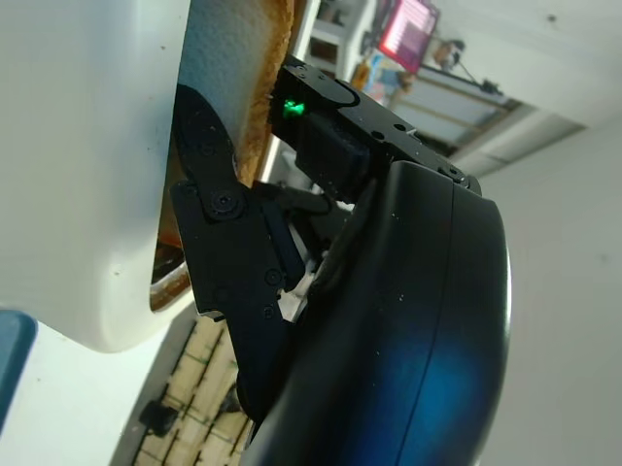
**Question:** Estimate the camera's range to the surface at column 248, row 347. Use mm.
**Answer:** Depth: 68mm.

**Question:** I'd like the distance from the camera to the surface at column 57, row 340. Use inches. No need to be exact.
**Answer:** Maybe 11in.

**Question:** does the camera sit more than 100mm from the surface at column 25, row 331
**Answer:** Yes.

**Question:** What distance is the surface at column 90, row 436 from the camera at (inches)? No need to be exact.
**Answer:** That's 18in.

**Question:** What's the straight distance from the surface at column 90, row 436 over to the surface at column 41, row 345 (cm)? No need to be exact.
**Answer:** Best guess: 30cm.

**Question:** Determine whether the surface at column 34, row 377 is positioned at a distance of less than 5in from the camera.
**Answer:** No.

